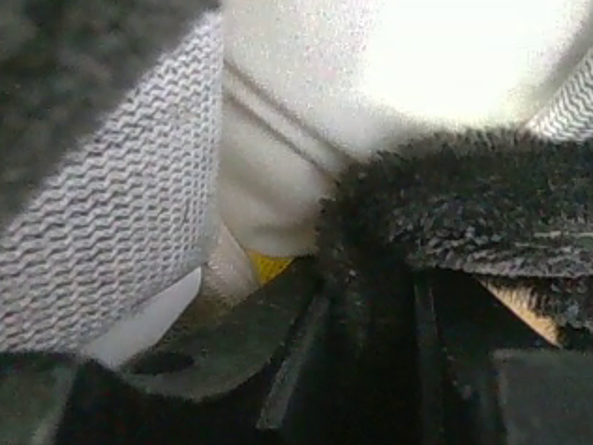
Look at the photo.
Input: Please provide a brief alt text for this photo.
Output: Close-up of dark fuzzy material and pale textured fabrics.
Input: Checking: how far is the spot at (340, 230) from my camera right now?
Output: approx. 10.7 centimetres
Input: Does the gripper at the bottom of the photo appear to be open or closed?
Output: It cannot be determined clearly.
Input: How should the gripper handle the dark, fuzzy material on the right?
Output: Grasp it gently, without snagging the pile.
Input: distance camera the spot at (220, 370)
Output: approx. 7.5 centimetres
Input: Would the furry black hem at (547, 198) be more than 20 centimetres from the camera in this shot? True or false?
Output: false
